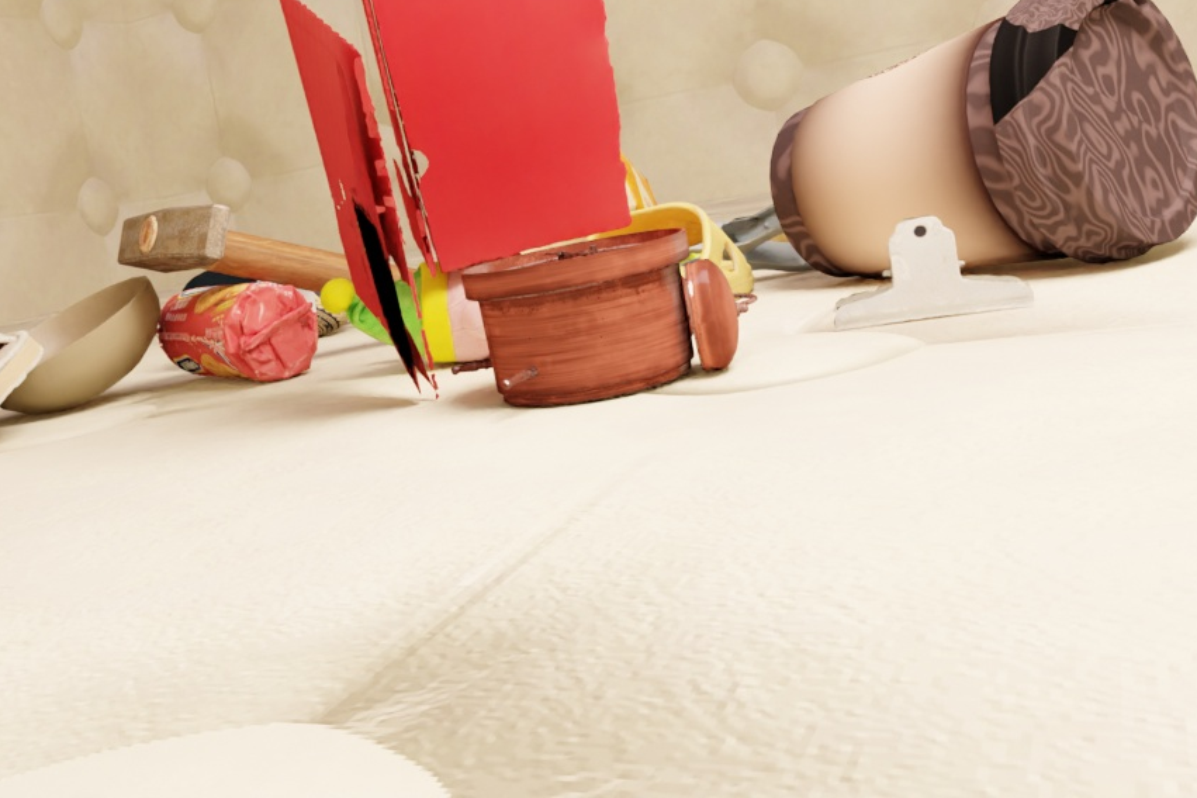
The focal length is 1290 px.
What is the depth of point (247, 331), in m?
0.954
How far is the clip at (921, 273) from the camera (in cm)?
70.7
